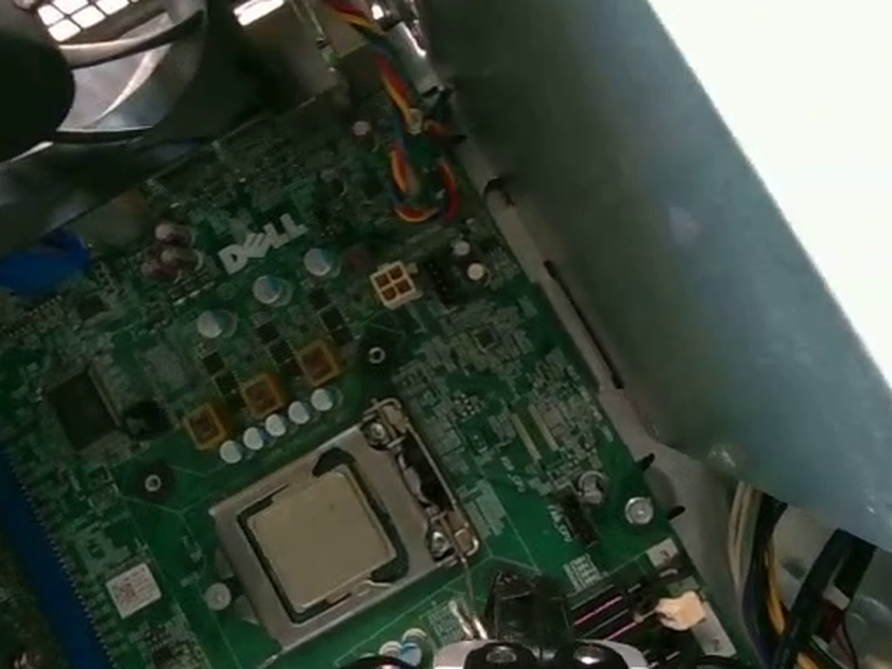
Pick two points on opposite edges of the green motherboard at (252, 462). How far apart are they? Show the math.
Real span ~ 16.3 cm
Edges: (63, 570), (544, 297)
Span in pixels = sqrt((544 - 63)**2 + (570 - 297)**2) = 553 px
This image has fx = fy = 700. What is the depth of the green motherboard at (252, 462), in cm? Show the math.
Depth = focal length * real span / span in pixels = 700 * 16.3 / 553 = 20.6 cm
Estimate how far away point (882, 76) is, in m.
0.064
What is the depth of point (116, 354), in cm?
20.6
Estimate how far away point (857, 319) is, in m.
0.063
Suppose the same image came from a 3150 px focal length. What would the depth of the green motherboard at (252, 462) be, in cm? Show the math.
Depth = focal length * real span / span in pixels = 3150 * 16.3 / 553 = 92.8 cm
